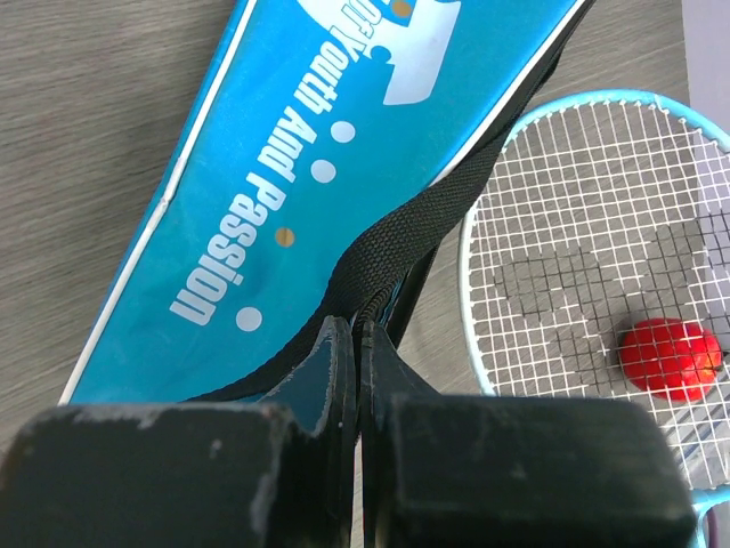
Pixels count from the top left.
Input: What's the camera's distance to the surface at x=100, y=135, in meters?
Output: Around 0.212m.
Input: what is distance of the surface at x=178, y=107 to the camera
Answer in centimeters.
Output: Around 22.6cm.
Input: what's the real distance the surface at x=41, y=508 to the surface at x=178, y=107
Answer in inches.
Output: Around 9.2in.
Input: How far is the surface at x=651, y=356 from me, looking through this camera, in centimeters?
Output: Around 40.4cm.
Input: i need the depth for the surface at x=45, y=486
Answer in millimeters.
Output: Around 30mm.
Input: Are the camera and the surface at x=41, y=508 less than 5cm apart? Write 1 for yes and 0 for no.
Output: 1
